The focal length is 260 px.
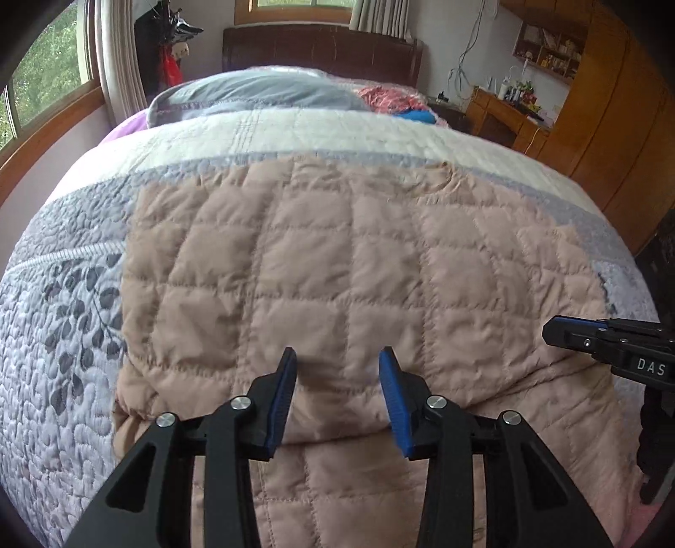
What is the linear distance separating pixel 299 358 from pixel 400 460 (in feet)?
0.266

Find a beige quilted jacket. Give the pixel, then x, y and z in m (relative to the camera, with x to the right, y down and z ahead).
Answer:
(345, 269), at (0.005, -0.010, 0.153)

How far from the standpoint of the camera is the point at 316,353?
0.128 metres

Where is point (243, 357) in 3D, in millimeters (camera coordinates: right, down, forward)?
(-48, 36, 124)

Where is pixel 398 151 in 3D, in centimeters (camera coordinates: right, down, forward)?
(9.1, -20.1, 33.9)

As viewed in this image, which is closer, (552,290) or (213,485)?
(213,485)

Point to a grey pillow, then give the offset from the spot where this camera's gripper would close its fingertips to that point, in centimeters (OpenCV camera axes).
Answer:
[253, 92], offset (-23.8, -58.9, 42.8)

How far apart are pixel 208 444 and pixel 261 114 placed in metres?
0.508

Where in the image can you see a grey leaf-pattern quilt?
(54, 337)

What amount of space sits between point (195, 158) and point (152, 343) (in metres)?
0.277

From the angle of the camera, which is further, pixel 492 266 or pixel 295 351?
pixel 492 266

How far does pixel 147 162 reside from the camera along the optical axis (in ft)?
0.924

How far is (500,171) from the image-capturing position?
373mm

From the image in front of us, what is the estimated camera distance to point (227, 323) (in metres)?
0.130

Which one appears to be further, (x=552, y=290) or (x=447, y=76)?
(x=447, y=76)

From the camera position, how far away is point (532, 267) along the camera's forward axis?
0.193m

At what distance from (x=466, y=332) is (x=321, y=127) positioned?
37.1cm

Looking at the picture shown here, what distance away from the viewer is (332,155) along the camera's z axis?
0.985ft

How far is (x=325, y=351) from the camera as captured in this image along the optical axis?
129mm

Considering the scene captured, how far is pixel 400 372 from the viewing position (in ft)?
0.322

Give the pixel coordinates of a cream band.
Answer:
(295, 130)
